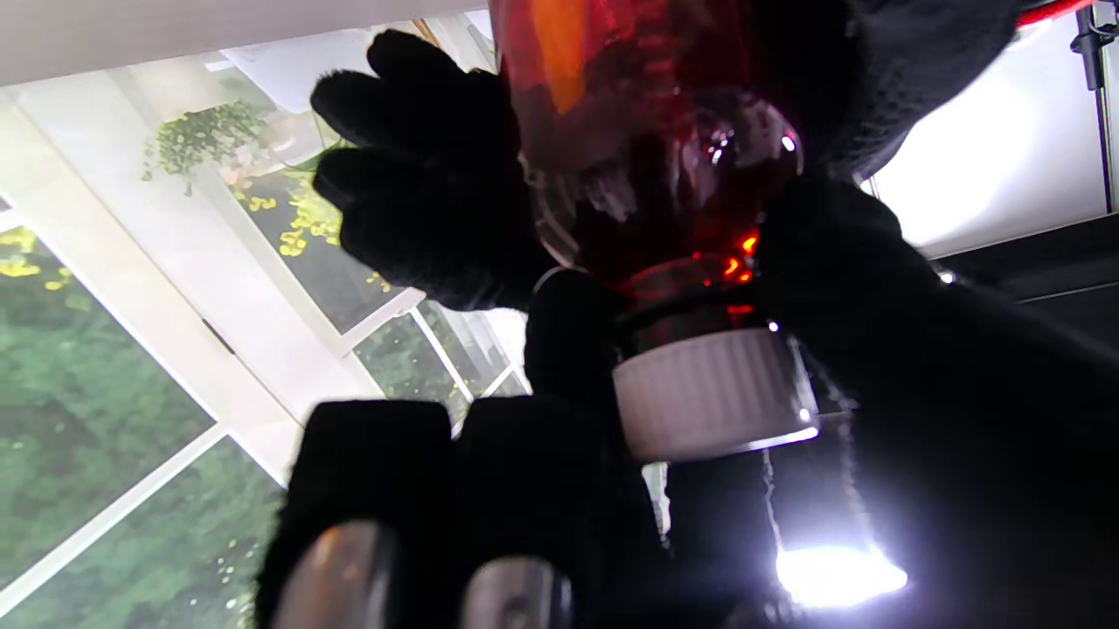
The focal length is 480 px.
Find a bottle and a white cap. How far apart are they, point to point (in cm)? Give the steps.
Bottle: pixel (662, 142), depth: about 9.2 cm
White cap: pixel (717, 400), depth: about 8.1 cm
Difference across the image: about 4.8 cm
Depth difference = 9.2 - 8.1 = 1.1 cm
Total distance = sqrt(difference across the image^2 + depth difference^2) = sqrt(4.8^2 + 1.1^2) = 4.9 cm
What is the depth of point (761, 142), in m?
0.09
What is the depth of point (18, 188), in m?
0.34
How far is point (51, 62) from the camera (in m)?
0.33
